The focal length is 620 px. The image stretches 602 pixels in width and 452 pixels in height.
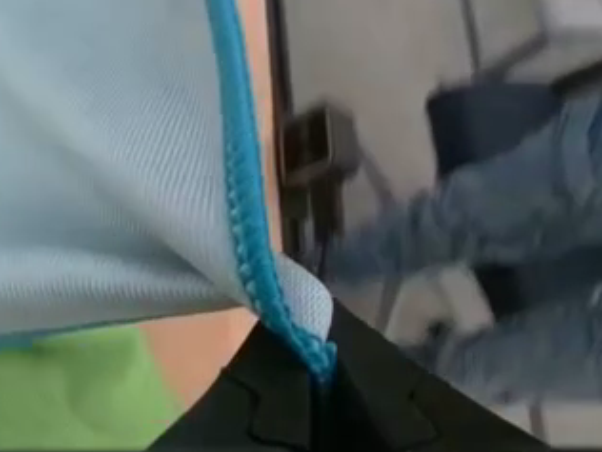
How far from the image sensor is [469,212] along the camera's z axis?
0.967 metres

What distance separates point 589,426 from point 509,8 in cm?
164.4

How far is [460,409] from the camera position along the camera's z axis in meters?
0.068

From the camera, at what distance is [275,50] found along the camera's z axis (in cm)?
44.1

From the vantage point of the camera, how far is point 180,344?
32.9 centimetres

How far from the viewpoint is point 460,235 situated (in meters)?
0.997

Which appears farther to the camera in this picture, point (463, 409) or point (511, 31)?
point (511, 31)

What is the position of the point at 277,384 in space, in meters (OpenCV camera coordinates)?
(-0.003, 0.018, 0.072)

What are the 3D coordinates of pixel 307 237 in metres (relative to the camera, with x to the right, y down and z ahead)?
(0.003, 0.007, 0.411)

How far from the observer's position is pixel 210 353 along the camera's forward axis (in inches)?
13.35

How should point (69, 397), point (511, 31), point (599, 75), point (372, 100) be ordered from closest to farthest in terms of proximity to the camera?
point (69, 397) → point (599, 75) → point (372, 100) → point (511, 31)

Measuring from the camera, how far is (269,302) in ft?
0.296

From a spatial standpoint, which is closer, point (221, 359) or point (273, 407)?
point (273, 407)

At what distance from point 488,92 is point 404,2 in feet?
3.282

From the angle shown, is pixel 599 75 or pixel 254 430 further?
pixel 599 75

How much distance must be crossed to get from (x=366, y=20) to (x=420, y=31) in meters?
0.267

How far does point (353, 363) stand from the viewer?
79 mm

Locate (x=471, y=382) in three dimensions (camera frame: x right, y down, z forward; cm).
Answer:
(26.6, 24.6, 99.8)

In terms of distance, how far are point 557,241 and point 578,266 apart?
0.374 metres

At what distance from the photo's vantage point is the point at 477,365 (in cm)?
98.5

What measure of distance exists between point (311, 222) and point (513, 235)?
0.600 meters

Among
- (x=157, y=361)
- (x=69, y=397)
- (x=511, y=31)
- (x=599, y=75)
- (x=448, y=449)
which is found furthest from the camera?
(x=511, y=31)

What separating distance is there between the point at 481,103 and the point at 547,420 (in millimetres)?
1030
